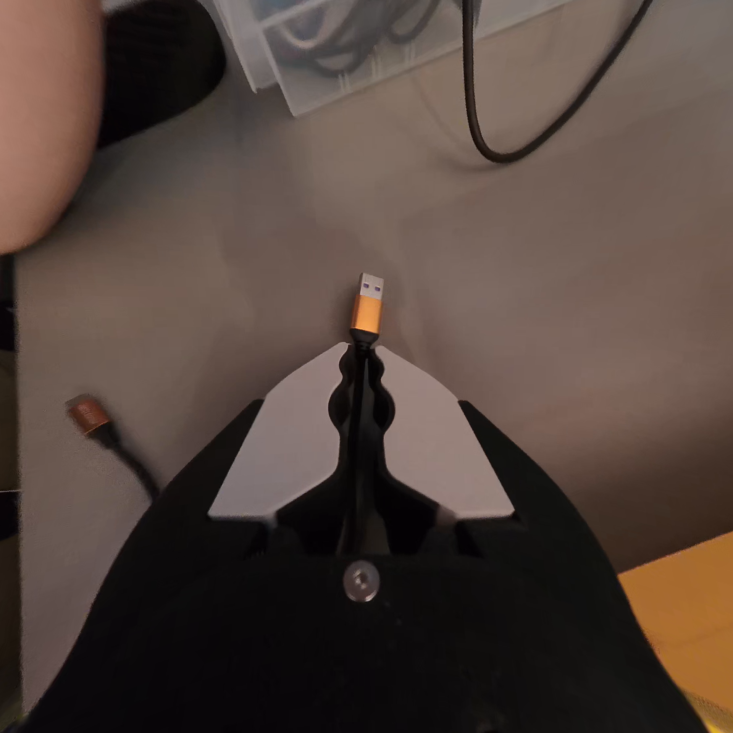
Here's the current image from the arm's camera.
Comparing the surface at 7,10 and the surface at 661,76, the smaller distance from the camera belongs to the surface at 7,10.
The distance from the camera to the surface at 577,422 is 13.4 cm.
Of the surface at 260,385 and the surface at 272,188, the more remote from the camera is the surface at 272,188.
